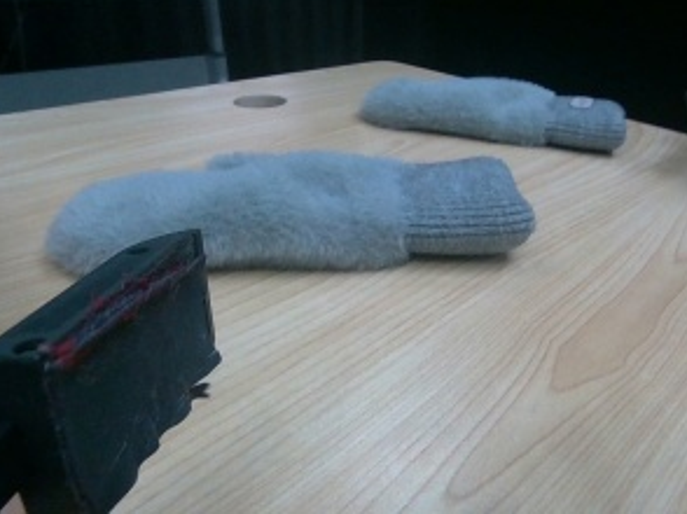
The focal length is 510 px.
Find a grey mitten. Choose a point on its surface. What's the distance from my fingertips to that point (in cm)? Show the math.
Where the fingertips would meet: at (454, 267), depth ≈ 11.4 cm
Grey mitten: at (302, 209), depth ≈ 24.3 cm
Forward = object depth - fingertip depth = 24.3 - 11.4 = 12.9 cm
Right of the fingertips ≈ -6.2 cm
Down from the fingertips ≈ -1.9 cm
Straight-line distance = sqrt(forward^2 + right^2 + down^2) = sqrt(12.9^2 + (-6.2)^2 + (-1.9)^2) = 14.4 cm
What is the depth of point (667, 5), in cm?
61.0
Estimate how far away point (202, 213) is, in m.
0.231
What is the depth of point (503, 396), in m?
0.178
